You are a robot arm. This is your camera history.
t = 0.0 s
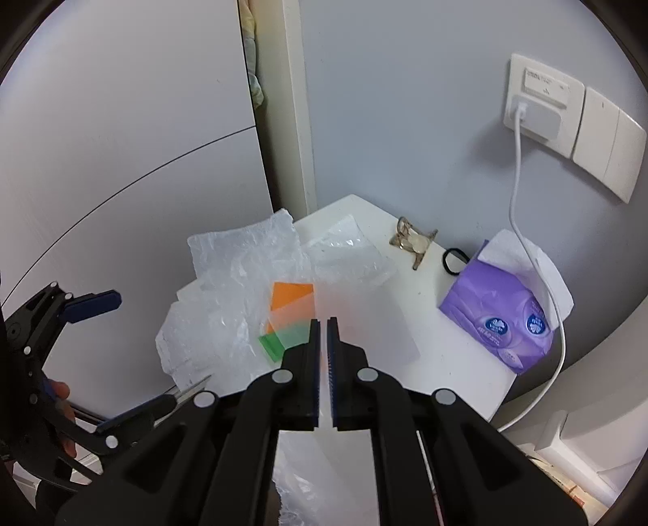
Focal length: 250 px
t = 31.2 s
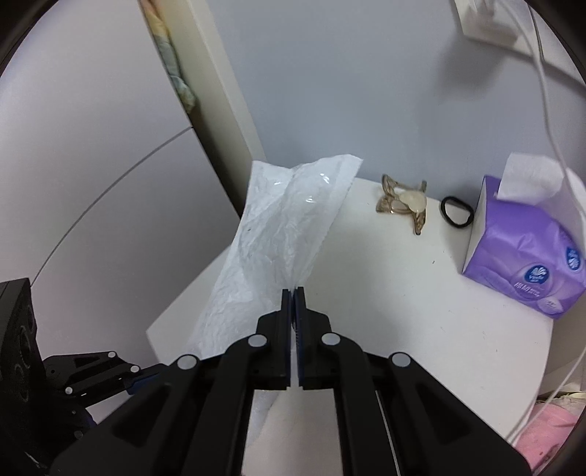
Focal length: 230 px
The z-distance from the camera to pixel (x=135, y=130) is 9.2 inches.
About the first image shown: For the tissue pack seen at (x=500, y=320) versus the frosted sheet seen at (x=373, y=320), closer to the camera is the tissue pack.
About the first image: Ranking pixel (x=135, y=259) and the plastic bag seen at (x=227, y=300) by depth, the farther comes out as pixel (x=135, y=259).
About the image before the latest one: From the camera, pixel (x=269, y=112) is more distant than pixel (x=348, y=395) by 13.2 inches.
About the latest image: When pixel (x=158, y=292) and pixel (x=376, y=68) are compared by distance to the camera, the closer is pixel (x=376, y=68).
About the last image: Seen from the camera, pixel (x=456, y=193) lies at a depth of 7.7 inches.
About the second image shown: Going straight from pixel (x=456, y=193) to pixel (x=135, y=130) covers 16.2 inches.
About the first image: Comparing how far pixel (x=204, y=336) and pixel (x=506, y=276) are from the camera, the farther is pixel (x=204, y=336).
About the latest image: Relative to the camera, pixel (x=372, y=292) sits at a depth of 6.7 inches.
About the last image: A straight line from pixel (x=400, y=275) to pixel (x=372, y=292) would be 1.1 inches long.
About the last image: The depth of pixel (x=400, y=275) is 6.8 inches.
